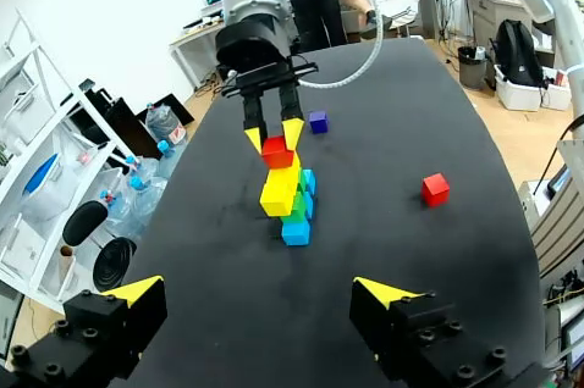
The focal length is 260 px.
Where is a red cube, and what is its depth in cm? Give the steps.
Pixel: (275, 151)
Opposite edges: (267, 138), (285, 166)
Size in pixels = sqrt((285 - 267)^2 + (166 - 138)^2) = 33 px
True size ≈ 4.2 cm
Depth = focal length * true size / size in pixels = 260 * 4.2 / 33 = 33.1 cm
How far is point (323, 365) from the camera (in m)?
0.231
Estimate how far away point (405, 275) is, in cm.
26.0
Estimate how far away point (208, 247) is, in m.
0.410
